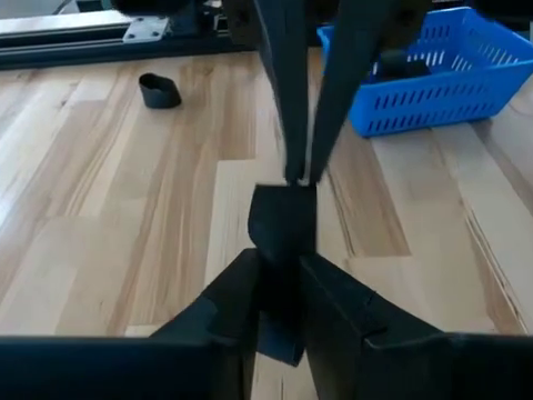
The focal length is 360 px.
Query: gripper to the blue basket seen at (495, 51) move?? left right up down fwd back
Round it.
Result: 0.21 metres to the right, 0.07 metres up and 0.24 metres forward in the hand's frame.
